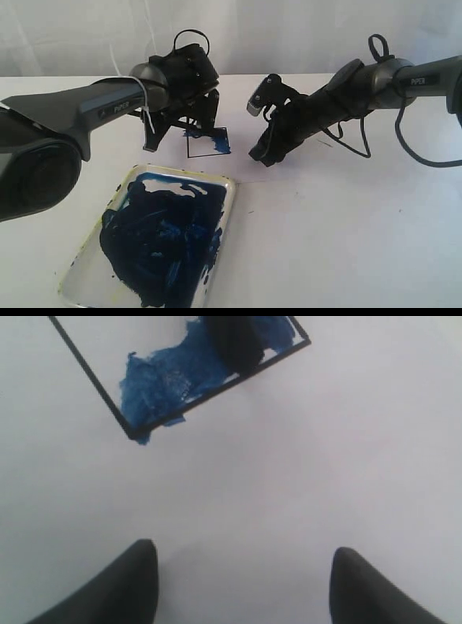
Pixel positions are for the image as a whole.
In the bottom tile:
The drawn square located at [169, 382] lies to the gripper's left.
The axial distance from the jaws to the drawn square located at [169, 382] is 63 mm.
